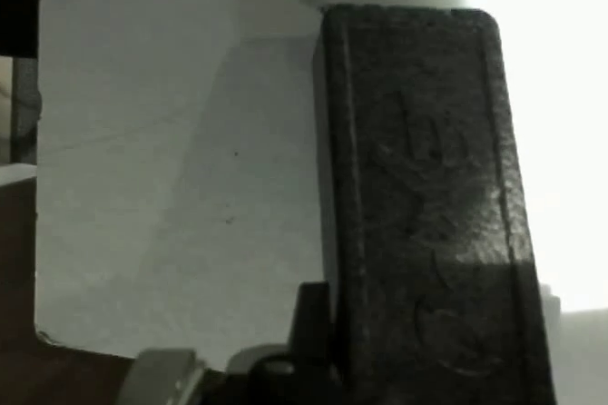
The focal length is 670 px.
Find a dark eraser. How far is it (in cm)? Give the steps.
Location: (429, 258)
Edges: (333, 246), (525, 217)
Apparent span = sqrt((525 - 333)**2 + (246 - 217)**2) = 194 px
Physical span ~ 4.9 cm
Distance from the camera = focal length * physical span / apparent span = 670 * 4.9 / 194 = 16.9 cm
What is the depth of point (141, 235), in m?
0.236
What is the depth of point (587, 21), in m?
0.203
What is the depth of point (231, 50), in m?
0.218
